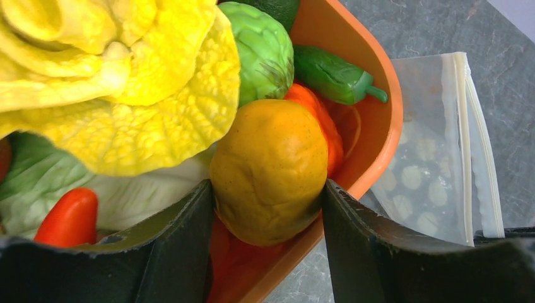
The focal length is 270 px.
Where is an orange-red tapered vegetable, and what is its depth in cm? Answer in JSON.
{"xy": [67, 228], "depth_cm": 8.9}
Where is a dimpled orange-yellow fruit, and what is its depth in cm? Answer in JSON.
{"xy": [268, 166], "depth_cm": 11.1}
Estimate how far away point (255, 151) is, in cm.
11.2
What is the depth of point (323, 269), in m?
0.301
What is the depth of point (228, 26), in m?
0.119
